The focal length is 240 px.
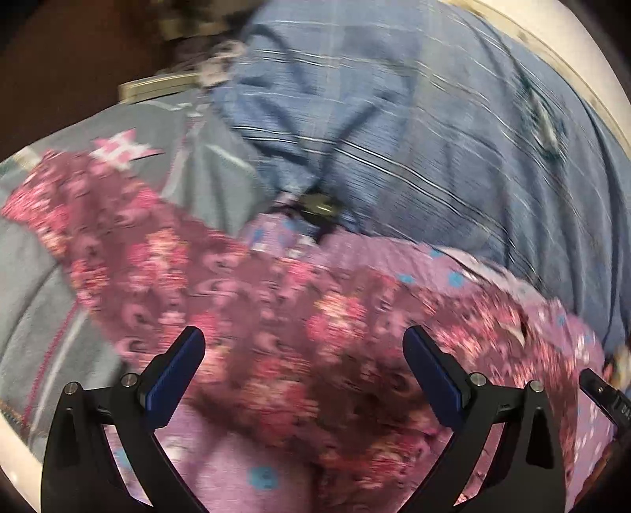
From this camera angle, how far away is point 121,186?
0.574 ft

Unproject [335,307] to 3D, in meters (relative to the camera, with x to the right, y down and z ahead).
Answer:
(0.029, 0.045, 0.220)

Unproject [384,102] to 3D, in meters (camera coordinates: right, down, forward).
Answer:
(0.108, -0.207, 0.262)

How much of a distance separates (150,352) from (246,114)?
1.027 feet

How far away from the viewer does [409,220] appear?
305 millimetres

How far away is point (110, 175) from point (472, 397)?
29.6 cm

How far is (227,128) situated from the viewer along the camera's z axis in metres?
0.291

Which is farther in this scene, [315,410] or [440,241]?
[440,241]

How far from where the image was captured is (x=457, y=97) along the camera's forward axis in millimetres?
220

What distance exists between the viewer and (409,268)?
0.947 ft

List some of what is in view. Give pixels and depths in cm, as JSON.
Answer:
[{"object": "blue checked quilt", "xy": [434, 138], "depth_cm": 25.3}, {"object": "pink star", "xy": [122, 150], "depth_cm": 19.0}]

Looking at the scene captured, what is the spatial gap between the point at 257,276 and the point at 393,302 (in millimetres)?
137

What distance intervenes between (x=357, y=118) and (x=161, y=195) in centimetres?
25.2

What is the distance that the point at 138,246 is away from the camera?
0.172 m

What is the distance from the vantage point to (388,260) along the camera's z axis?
11.64 inches

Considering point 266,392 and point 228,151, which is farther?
point 228,151

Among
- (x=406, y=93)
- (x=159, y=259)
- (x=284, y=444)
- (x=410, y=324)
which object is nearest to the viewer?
(x=284, y=444)

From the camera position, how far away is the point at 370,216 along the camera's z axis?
1.061 ft
